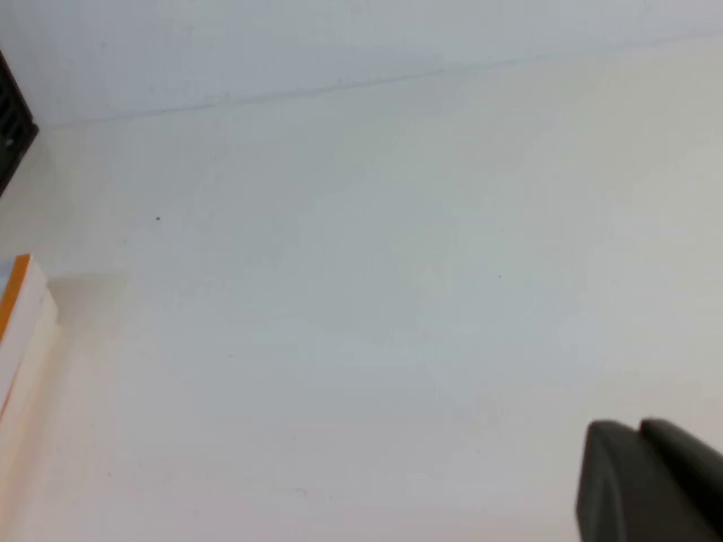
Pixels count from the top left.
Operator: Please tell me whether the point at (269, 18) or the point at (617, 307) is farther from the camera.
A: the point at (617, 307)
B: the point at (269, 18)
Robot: B
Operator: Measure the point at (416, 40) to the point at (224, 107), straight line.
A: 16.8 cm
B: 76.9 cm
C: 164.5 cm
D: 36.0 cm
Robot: A
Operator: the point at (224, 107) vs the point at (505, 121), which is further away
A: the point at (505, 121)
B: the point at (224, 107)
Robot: B
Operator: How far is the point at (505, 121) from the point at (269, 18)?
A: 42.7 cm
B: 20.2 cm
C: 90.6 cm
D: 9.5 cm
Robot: B
